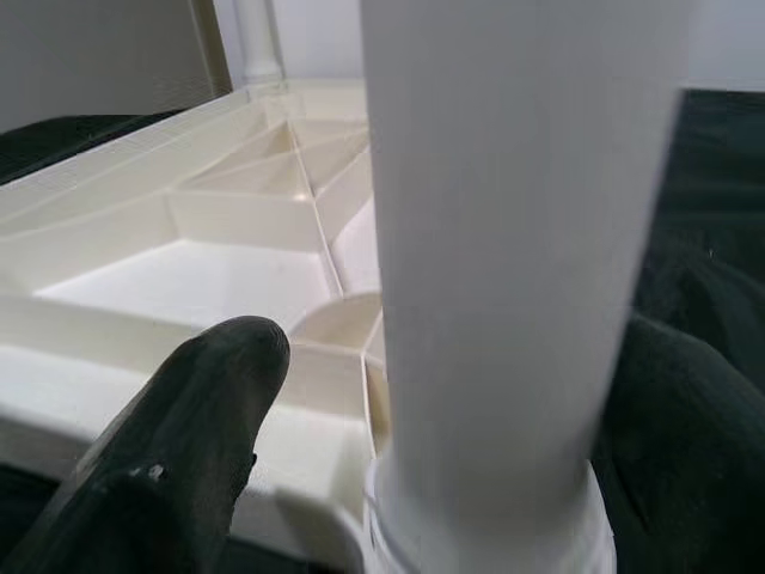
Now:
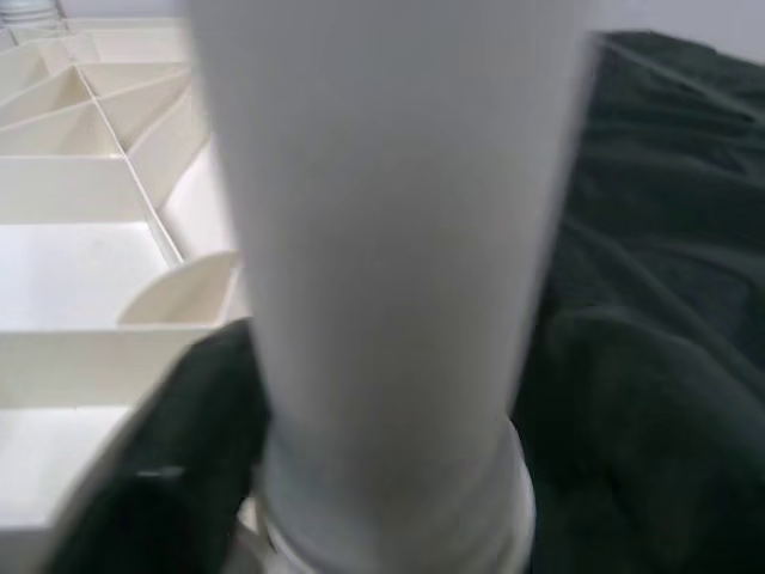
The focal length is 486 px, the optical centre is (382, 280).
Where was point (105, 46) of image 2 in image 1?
[312, 103]
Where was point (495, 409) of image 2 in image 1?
moved
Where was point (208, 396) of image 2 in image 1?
on the gripper
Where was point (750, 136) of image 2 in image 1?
out of view
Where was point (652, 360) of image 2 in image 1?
on the gripper
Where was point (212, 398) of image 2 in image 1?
on the gripper
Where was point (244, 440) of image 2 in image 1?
on the gripper
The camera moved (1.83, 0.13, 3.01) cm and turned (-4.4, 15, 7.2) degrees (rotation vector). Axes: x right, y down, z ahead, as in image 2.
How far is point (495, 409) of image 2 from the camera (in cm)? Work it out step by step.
In image 1: it moved, so can't triangulate
Depth ~ 6.5 cm
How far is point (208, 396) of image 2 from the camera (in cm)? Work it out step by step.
In image 1: it moves with the camera, so can't triangulate
Depth ~ 6.4 cm
